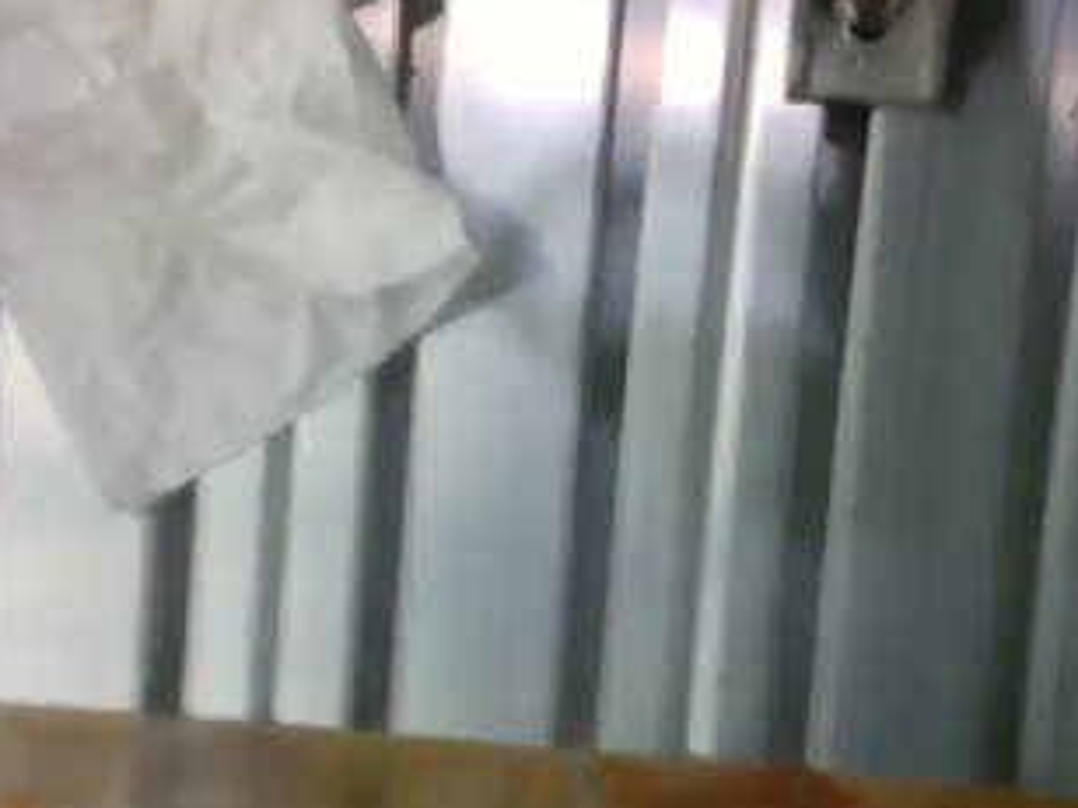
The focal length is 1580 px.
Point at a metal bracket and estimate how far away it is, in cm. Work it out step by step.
Position in the image: (866, 64)
Opposite edges: (793, 45), (947, 51)
Apparent size = sqrt((947 - 793)^2 + (51 - 45)^2) = 154 px
Physical size: about 2.7 cm
Depth = focal length * physical size / apparent size = 1580 * 2.7 / 154 = 27.7 cm
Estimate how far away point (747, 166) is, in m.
0.288
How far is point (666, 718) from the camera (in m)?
0.297
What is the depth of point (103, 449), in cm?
29.7
